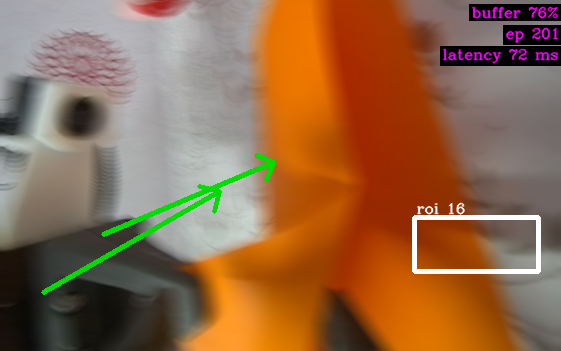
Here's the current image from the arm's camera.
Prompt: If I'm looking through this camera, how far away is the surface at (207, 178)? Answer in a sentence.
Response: The range from the camera to the surface at (207, 178) is 37.4 cm.

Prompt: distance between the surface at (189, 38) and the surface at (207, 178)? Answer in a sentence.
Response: The distance separating the surface at (189, 38) and the surface at (207, 178) is roughly 17.0 cm.

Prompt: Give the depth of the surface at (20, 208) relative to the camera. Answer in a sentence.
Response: The camera is separated from the surface at (20, 208) by 13.3 cm.

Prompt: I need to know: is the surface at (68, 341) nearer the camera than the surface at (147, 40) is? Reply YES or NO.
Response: YES

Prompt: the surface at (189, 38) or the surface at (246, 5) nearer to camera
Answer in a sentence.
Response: Out of the surface at (189, 38) and the surface at (246, 5), closest to the camera is the surface at (246, 5).

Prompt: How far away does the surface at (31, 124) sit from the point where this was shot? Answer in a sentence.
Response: Looking through the camera, the surface at (31, 124) is about 13.3 cm away.

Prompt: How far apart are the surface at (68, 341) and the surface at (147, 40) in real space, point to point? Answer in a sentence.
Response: A string stretched from the surface at (68, 341) to the surface at (147, 40) would measure 63.2 cm.

